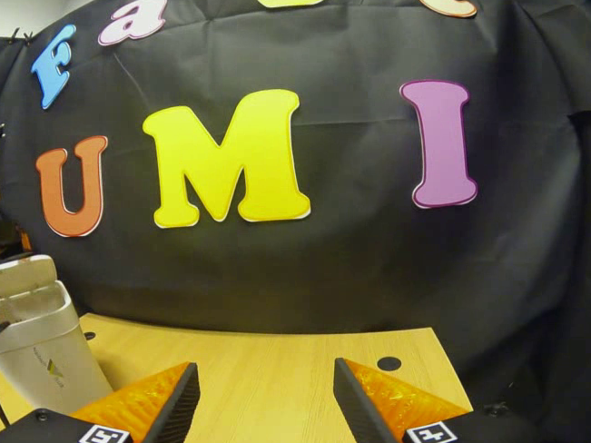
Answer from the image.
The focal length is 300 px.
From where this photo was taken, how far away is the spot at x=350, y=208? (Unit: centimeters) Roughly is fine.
That's 58 centimeters.

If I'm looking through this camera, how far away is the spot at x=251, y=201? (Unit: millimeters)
Around 597 millimeters.

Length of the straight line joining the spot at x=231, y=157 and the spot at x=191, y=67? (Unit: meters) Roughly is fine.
Estimated: 0.28 meters.

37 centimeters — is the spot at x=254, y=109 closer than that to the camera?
no

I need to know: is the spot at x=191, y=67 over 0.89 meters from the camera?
no

